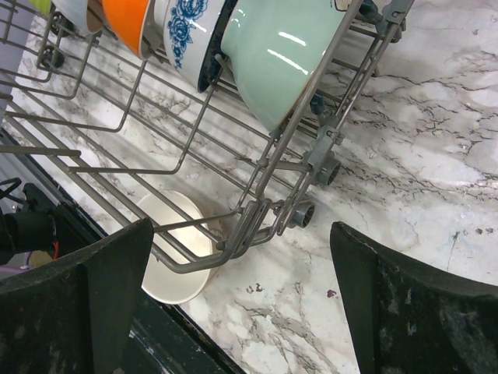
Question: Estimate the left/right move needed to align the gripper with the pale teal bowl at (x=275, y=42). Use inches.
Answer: 0.8 to the right

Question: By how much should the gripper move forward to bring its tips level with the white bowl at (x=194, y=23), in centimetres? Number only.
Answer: 14.5

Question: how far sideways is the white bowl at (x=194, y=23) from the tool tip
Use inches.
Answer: 1.3 to the left

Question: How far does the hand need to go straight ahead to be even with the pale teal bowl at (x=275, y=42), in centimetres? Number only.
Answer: 10.6

